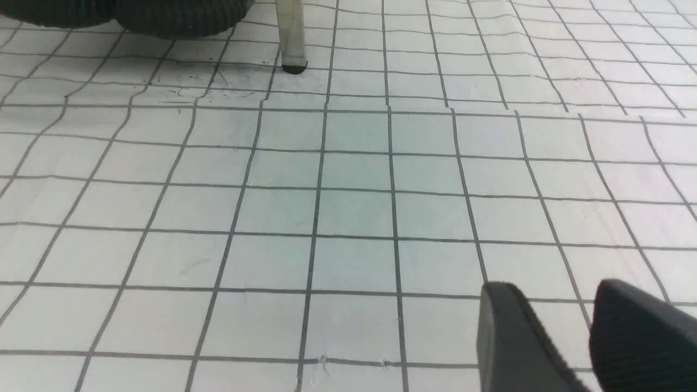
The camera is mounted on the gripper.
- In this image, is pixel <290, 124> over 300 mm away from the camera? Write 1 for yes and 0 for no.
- 1
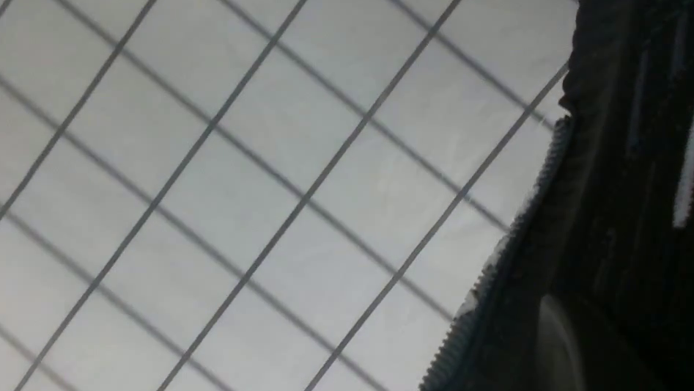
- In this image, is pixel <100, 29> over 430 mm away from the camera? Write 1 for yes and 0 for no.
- 0
